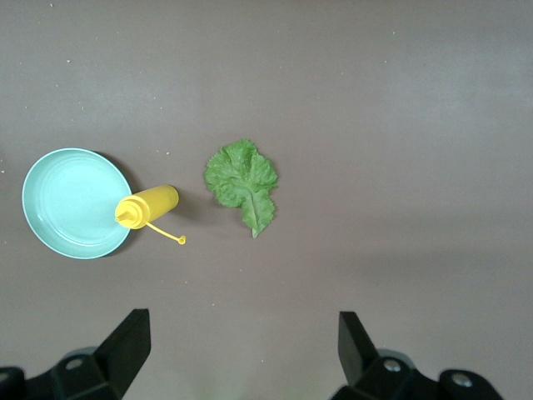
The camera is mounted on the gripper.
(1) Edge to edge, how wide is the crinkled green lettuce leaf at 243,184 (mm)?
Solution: roughly 145 mm
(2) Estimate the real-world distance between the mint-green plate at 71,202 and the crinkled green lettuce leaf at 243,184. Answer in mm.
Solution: Estimated: 317 mm.
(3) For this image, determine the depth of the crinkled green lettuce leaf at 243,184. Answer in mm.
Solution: About 558 mm.
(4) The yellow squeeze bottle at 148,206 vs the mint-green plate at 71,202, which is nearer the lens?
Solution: The yellow squeeze bottle, I think.
